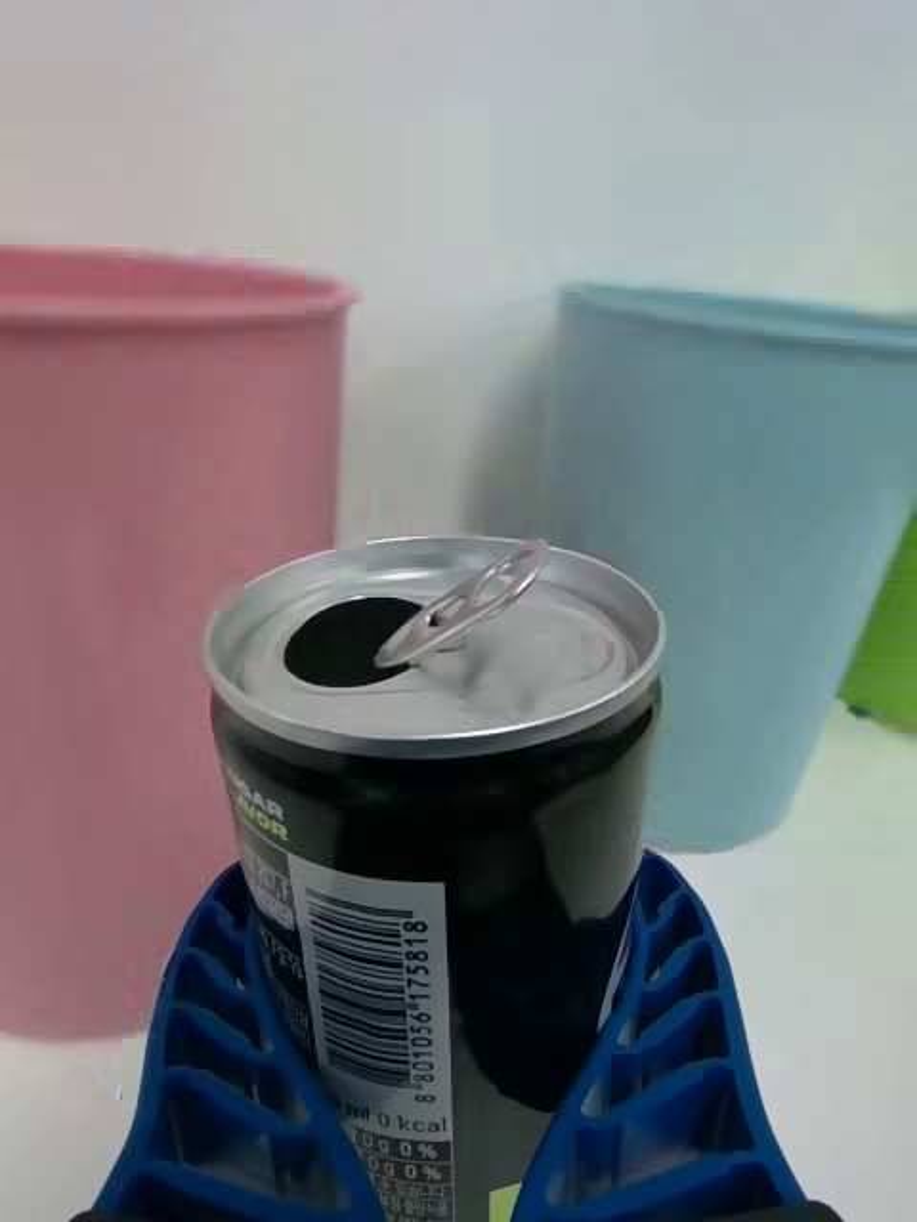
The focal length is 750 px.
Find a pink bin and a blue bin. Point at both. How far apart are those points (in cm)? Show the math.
Pink bin: at (155, 631), depth ≈ 17.9 cm
Blue bin: at (746, 556), depth ≈ 26.7 cm
Offset across the image ≈ 17.7 cm
Depth offset = 26.7 − 17.9 = 8.8 cm
Total distance = √(offset across the image² + depth offset²) = √(17.7² + 8.8²) = 19.8 cm
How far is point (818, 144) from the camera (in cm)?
37.3
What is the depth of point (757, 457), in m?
0.250
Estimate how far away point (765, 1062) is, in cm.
25.1
